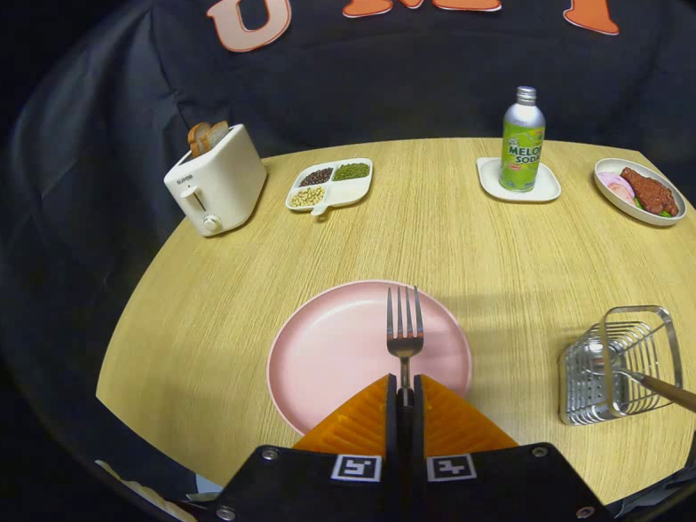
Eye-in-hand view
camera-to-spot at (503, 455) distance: 2.2 in.
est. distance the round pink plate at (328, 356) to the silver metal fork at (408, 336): 5.4 in.
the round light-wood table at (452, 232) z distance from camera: 14.5 in.
